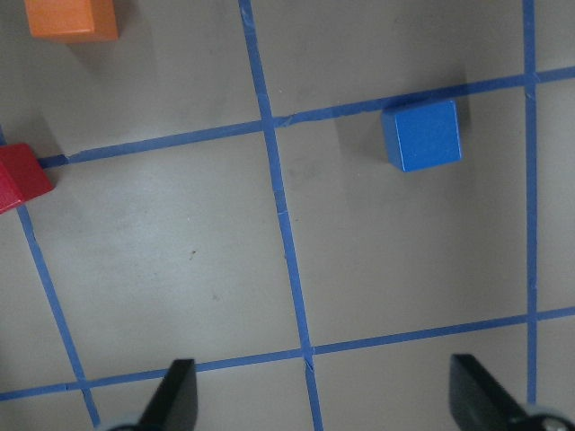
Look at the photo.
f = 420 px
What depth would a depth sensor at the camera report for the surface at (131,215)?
15.8 in.
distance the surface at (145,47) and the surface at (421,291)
13.7 in.
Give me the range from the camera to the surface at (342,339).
17.4 in.
